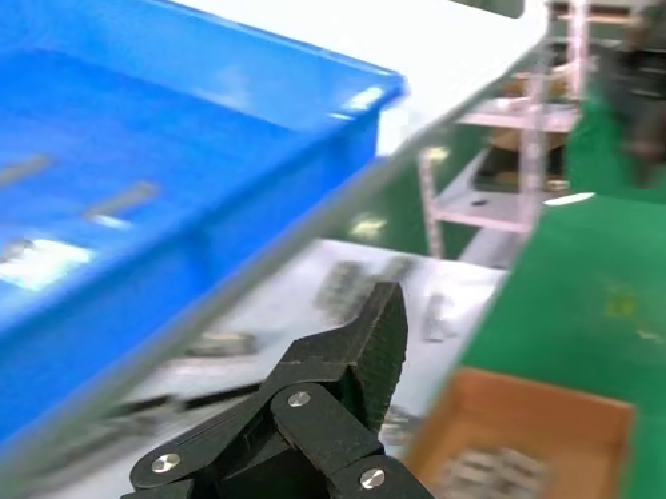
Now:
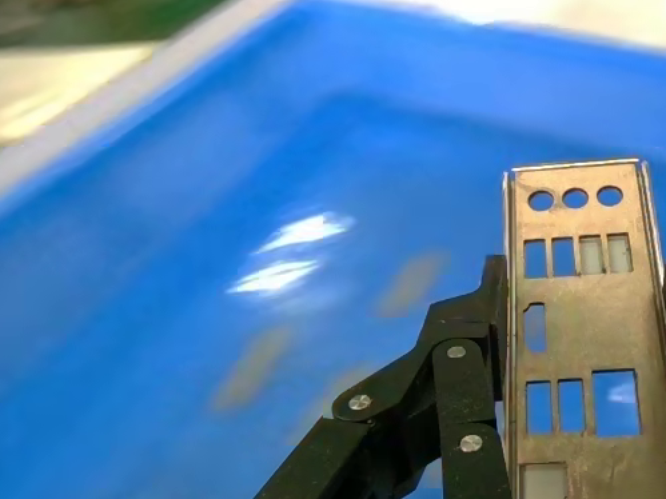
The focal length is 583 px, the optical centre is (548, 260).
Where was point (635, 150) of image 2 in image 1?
[288, 125]
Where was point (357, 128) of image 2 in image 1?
[46, 78]
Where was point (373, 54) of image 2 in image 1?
[79, 24]
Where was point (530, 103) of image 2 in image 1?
[205, 78]
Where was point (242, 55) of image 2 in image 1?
out of view
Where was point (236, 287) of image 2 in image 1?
out of view
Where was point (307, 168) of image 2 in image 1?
out of view
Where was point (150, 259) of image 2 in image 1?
out of view
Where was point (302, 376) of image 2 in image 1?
out of view
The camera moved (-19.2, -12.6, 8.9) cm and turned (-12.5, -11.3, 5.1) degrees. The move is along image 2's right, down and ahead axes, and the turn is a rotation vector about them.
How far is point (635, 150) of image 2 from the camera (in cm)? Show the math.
Match in image 1: (288, 125)
Lens distortion: small
With the camera's turn undone = (288, 125) rotated by (12.5, 11.3, -5.1) degrees = (387, 16)
Shift in x = 387 - 635 = -248 px
Pixels from centre = 387 - 548 = -161 px
Depth = (focal length * move right - pixels from centre * move ahead) / shift = (583 * (-19.2) - (-161) * 8.9) / (-248) = (-11193.6 - (-1432.9)) / (-248) = -9760.7 / (-248) = 39.4 cm
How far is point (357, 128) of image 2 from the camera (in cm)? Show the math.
Match in image 1: (46, 78)
Lens distortion: too large to triangulate
Depth by eye ~ 40.5 cm
